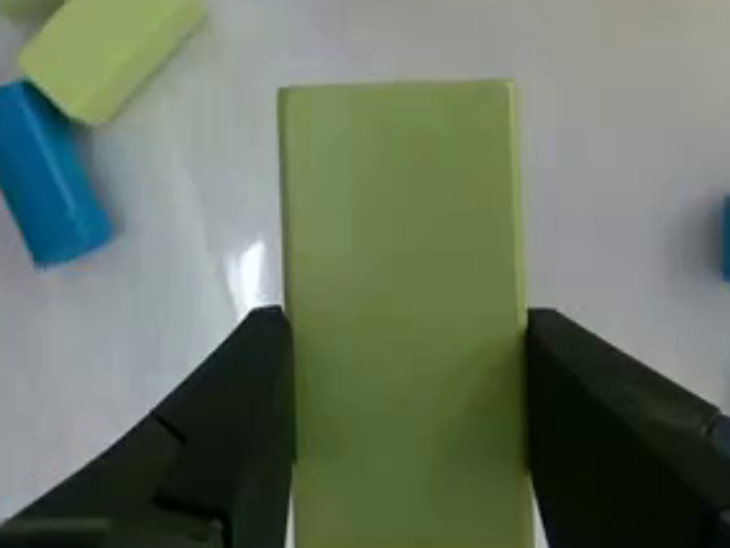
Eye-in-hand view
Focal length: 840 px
Does the dark blue block near (34, 167) measure wider than 2 inches across? Write 1 for yes and 0 for no.
=> 0
Measure the straight-line distance from the dark blue block near (34, 167) to the yellow-green block near (403, 272). Measure in inches. No need to be exact.
=> 8
Report the depth value at the dark blue block near (34, 167). Measure in inches. No need to be exact.
=> 11
